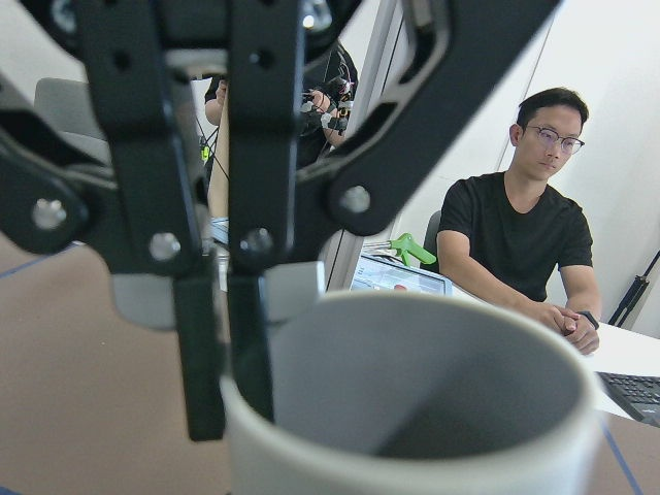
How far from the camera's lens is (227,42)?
7.8 centimetres

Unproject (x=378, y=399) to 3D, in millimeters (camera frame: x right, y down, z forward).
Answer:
(16, 51, 157)

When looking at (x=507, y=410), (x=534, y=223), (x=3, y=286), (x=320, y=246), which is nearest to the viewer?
(x=320, y=246)

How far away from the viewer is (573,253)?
1.405 metres

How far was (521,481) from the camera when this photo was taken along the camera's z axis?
8.2 centimetres

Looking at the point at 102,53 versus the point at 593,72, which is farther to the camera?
the point at 593,72

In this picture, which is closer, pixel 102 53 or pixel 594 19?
pixel 102 53

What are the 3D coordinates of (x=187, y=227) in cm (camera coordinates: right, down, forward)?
(-2.7, -0.3, 8.9)

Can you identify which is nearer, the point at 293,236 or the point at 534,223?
the point at 293,236

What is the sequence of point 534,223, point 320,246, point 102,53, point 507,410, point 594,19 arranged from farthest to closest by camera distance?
point 594,19, point 534,223, point 507,410, point 320,246, point 102,53

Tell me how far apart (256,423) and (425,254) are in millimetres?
1223

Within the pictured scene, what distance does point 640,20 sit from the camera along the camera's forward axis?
7.044ft

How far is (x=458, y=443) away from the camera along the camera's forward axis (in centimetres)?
15.0

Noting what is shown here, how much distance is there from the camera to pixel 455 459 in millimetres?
153

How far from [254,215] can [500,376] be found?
0.090 m

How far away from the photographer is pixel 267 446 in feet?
0.273

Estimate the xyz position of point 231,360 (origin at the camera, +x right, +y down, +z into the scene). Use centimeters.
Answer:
(-2.1, 2.4, 10.1)

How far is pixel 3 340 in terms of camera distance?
49.1 centimetres

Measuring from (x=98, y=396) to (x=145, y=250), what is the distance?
1.418 feet

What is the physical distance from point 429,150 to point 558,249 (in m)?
1.504

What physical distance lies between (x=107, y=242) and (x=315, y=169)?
0.138 feet

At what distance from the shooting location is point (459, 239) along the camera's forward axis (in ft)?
4.539

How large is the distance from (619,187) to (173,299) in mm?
2699
